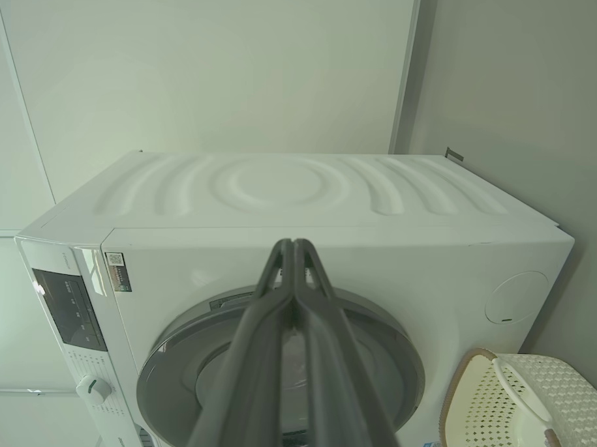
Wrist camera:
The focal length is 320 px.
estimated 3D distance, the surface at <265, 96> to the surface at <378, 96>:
36 cm
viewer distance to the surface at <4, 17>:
79 cm
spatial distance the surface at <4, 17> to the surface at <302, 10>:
79 cm
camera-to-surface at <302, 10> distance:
93 cm
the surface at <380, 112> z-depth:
107 cm
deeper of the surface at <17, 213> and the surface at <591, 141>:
The surface at <17, 213>
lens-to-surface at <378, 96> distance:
105 cm
